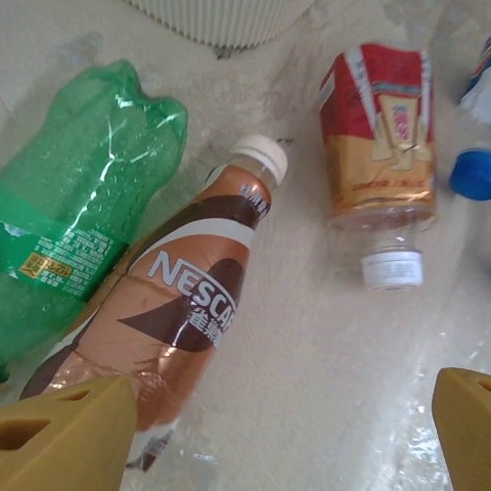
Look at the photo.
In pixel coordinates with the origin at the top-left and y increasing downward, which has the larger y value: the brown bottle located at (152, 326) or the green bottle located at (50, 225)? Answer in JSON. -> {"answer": "the brown bottle"}
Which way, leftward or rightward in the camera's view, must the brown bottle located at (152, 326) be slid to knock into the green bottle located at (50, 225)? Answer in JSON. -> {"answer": "leftward"}
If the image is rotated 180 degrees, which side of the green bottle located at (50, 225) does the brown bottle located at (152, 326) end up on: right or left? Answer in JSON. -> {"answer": "left"}
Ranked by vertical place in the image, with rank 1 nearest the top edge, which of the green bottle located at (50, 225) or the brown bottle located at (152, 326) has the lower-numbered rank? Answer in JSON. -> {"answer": "the green bottle"}
